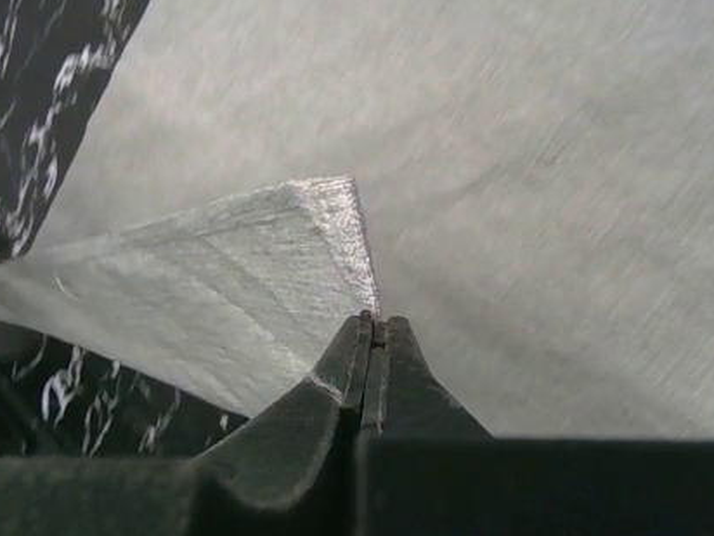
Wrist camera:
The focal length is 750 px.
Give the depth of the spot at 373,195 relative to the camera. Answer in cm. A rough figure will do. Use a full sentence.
From the viewpoint of this photo, the spot at 373,195 is 39 cm away.

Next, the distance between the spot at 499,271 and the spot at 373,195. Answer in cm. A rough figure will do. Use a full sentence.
Measured point to point, the spot at 499,271 and the spot at 373,195 are 8 cm apart.

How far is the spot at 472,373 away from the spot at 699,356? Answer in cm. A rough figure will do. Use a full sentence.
The direct distance between the spot at 472,373 and the spot at 699,356 works out to 10 cm.

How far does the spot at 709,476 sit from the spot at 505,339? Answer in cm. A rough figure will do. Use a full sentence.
The distance from the spot at 505,339 to the spot at 709,476 is 32 cm.

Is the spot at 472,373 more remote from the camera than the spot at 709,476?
yes

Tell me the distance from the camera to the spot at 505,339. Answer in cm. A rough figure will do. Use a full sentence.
Seen from the camera, the spot at 505,339 lies at a depth of 34 cm.

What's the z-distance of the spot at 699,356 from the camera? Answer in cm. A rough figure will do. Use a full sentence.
The z-distance from the camera to the spot at 699,356 is 29 cm.

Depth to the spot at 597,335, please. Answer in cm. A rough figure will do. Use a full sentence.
The camera sees the spot at 597,335 at a depth of 32 cm.

